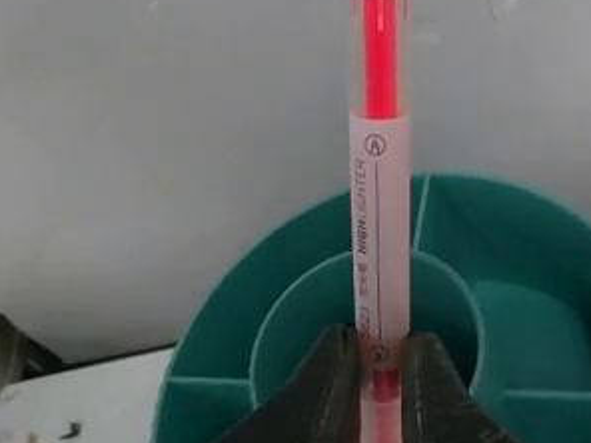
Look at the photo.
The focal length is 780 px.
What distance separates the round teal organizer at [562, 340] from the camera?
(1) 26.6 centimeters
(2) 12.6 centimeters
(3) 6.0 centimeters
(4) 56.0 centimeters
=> 1
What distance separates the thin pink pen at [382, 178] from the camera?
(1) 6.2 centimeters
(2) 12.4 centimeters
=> 2
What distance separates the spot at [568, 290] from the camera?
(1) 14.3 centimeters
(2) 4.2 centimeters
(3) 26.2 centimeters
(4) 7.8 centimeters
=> 3
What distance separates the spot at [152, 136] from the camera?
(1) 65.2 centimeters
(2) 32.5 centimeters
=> 2
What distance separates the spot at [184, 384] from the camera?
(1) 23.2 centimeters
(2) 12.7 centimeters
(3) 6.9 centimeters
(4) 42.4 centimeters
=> 1
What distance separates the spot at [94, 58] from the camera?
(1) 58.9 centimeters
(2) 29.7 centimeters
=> 2
